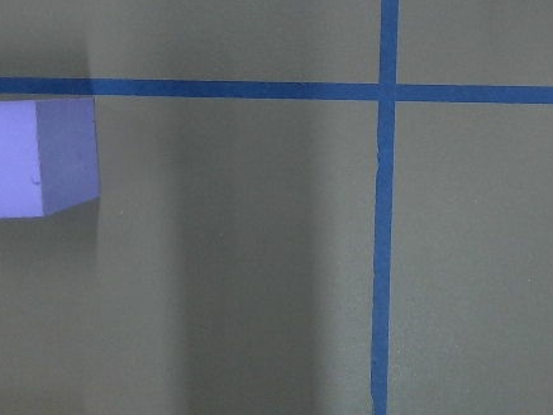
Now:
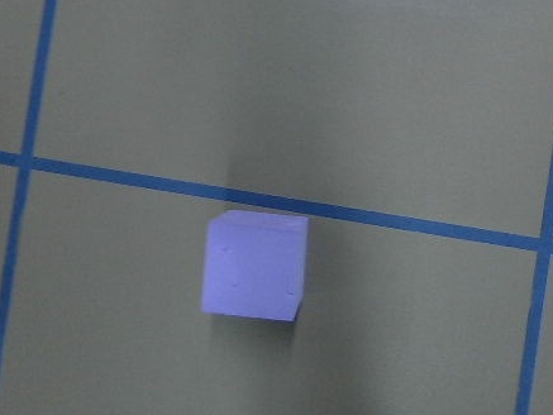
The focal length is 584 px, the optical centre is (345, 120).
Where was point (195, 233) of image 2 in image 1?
out of view
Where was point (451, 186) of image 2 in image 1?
[257, 33]
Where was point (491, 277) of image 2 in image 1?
[322, 141]
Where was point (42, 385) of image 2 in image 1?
out of view
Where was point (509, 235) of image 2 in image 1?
[337, 85]
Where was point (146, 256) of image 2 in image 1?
out of view
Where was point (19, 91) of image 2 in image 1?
out of view
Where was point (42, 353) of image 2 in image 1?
out of view
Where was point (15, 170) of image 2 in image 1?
out of view
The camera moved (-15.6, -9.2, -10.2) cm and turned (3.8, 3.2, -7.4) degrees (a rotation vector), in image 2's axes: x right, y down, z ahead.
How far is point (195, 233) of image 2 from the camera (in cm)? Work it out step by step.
Same point in image 1: out of view, so can't triangulate
Depth ≈ 48.0 cm
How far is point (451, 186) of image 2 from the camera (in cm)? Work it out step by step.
Same point in image 1: (257, 33)
Lens distortion: small
Corrected for the turn = (257, 33) rotated by (-3.8, -3.2, 7.4) degrees = (234, 59)
Shift in x = 234 − 451 = -217 px
Pixels from centre = 234 − 345 = -111 px
Depth = (focal length × move right − pixels from centre × move ahead) / shift = (584 × (-15.6) − (-111) × (-10.2)) / (-217) = (-9110.4 − 1132.2) / (-217) = -10242.6 / (-217) = 47.2 cm
